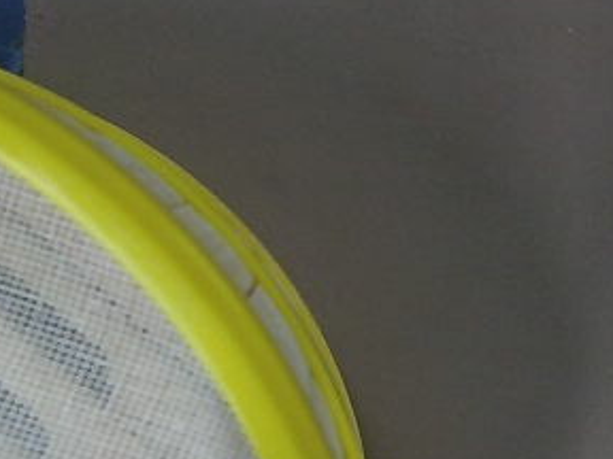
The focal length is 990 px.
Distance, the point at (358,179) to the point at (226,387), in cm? About 11.6 cm, straight-line.
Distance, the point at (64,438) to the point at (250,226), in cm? About 8.7 cm, straight-line.
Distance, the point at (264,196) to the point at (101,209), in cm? About 11.1 cm, straight-line.
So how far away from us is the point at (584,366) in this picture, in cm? It's 24.5 cm away.
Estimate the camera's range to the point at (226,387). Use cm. Roughly 13.4 cm.
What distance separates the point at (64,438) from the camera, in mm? It's 170 mm away.
